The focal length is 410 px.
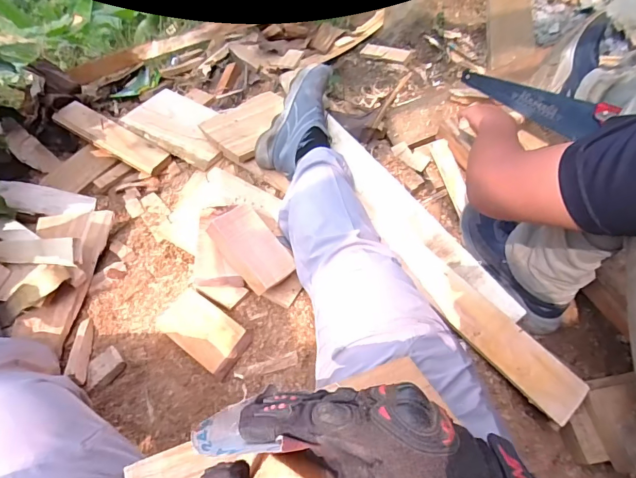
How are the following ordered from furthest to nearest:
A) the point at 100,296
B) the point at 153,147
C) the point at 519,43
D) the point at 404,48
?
1. the point at 404,48
2. the point at 519,43
3. the point at 153,147
4. the point at 100,296

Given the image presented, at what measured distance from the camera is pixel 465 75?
3.178 feet

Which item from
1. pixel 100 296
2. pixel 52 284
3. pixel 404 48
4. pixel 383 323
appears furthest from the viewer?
pixel 404 48

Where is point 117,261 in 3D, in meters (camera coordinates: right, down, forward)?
(-0.429, 0.049, 0.883)

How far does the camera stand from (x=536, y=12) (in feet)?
4.44

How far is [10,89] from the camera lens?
4.661 ft

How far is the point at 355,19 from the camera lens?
1.49 metres

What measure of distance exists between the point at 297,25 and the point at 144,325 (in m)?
1.17

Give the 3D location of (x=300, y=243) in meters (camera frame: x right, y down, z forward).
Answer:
(-0.031, 0.009, 0.747)

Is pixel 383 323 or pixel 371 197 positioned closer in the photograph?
pixel 383 323

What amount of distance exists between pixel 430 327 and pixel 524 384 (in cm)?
25.0

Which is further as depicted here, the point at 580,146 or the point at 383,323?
the point at 383,323

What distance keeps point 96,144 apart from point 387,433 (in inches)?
43.05

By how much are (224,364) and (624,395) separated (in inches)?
25.77

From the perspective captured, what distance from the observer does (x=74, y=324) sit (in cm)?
81.6

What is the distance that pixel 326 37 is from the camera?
1.36 m

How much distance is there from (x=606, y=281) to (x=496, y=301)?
20.9 centimetres

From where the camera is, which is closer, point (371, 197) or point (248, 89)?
point (371, 197)

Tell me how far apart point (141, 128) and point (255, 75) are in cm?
40.9

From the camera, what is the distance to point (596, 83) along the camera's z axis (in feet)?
2.98

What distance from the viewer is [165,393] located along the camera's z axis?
712 mm

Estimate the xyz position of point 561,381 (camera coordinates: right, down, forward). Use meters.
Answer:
(0.402, 0.236, 0.684)

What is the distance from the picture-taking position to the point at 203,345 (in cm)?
71.4
